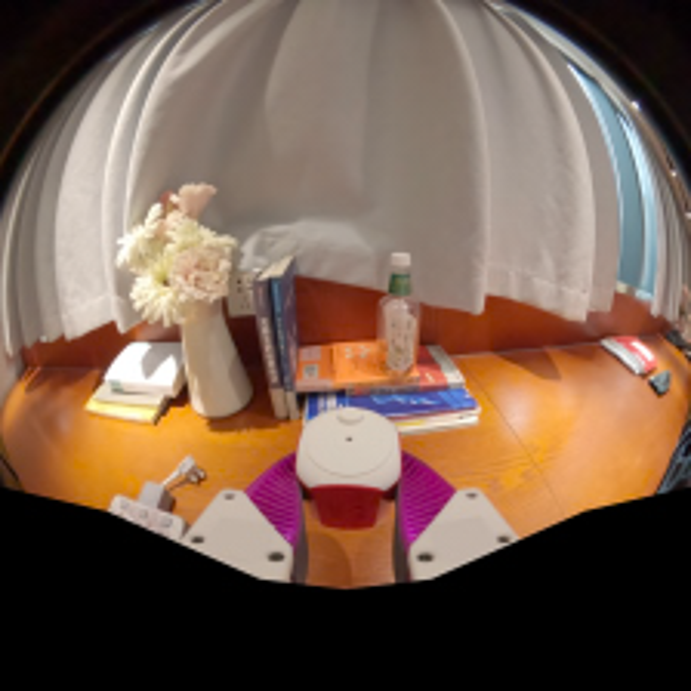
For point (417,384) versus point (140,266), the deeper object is point (417,384).
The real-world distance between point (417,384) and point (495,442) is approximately 17 cm.
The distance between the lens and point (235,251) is 43 cm.
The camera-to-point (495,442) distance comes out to 36 cm.
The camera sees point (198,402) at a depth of 42 cm.
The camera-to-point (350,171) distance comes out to 43 cm.
